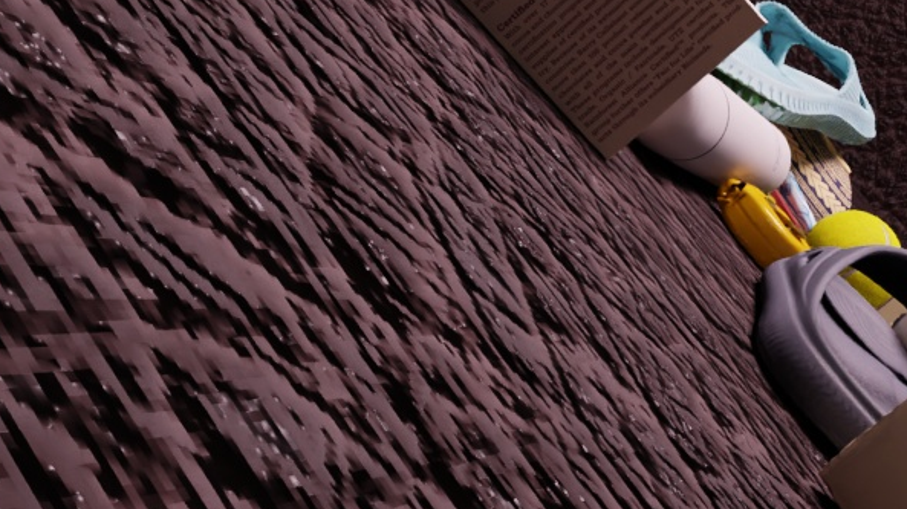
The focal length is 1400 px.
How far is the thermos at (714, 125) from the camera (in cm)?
81.7
